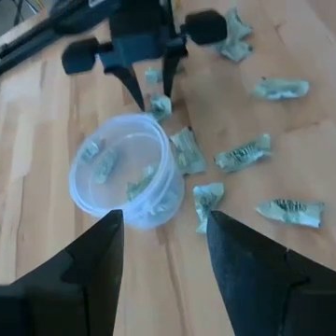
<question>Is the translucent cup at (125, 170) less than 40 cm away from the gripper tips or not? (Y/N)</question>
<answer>Y.</answer>
